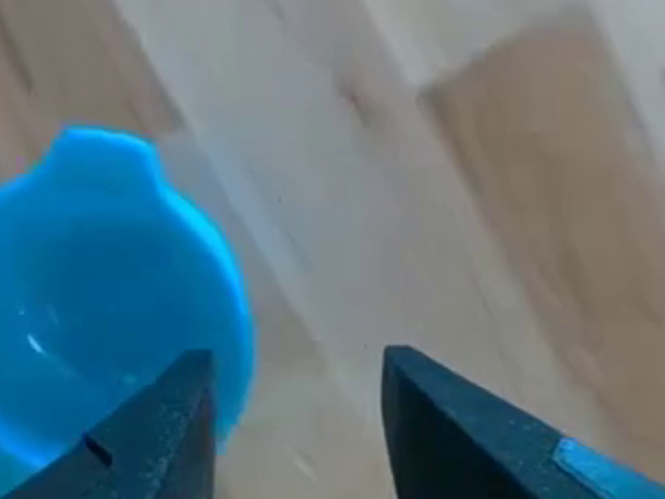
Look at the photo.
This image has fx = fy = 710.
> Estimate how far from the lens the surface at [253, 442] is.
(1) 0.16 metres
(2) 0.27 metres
(1) 0.16 metres
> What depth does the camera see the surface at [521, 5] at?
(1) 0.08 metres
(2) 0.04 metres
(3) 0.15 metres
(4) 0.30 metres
(3) 0.15 metres
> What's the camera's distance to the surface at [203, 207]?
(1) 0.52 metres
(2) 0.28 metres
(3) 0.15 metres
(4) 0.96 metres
(3) 0.15 metres
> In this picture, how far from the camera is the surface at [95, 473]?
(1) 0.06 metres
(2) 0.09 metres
(1) 0.06 metres
